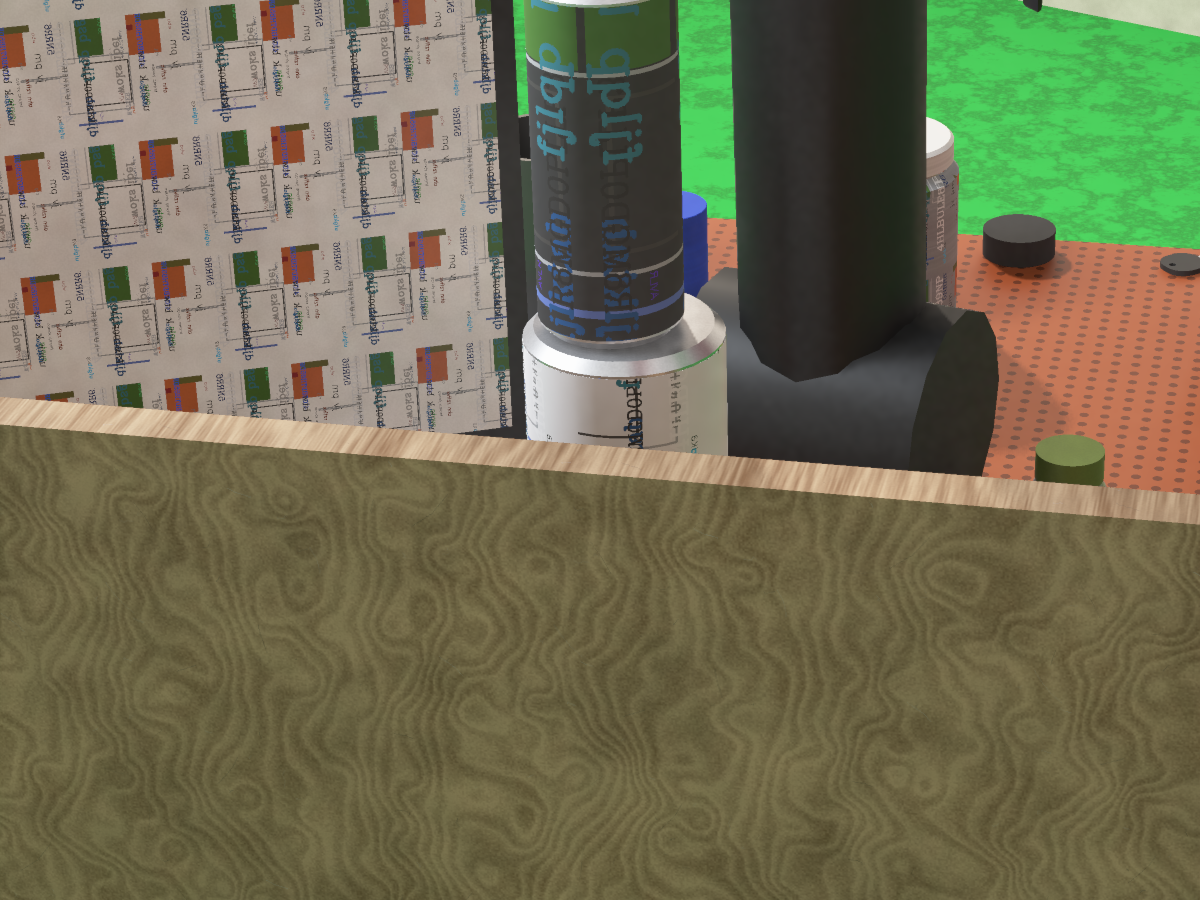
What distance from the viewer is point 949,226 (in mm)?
1674

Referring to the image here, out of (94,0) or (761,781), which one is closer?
(761,781)

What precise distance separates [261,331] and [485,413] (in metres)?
0.10

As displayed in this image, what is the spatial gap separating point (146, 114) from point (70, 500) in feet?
0.67

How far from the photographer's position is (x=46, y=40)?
118.9cm

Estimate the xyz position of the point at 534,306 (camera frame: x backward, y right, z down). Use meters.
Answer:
(-1.714, -0.036, -0.079)

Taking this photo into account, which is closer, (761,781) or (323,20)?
(761,781)

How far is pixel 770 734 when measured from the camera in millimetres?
1046

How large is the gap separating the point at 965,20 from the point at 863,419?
126.96 inches

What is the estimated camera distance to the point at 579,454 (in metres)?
1.03

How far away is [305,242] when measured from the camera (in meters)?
1.25

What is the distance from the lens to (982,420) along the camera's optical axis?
1370 millimetres

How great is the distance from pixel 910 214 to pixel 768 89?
0.276 ft

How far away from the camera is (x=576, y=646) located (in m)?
1.05

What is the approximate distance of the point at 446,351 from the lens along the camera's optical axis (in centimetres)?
128.6

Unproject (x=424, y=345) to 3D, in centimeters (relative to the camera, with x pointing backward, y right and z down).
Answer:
(-128.2, -7.3, -4.3)

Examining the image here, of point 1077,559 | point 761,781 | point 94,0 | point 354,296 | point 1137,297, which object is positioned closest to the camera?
point 1077,559

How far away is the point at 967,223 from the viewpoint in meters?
3.79

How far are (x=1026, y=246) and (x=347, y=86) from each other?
0.64 meters

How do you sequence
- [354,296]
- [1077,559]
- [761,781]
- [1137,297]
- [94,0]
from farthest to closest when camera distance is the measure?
[1137,297] > [354,296] > [94,0] > [761,781] > [1077,559]

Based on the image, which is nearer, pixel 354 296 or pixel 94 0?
pixel 94 0

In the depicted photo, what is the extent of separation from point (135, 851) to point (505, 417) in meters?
0.27

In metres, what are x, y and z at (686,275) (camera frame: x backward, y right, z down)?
(-1.643, 0.046, -0.093)
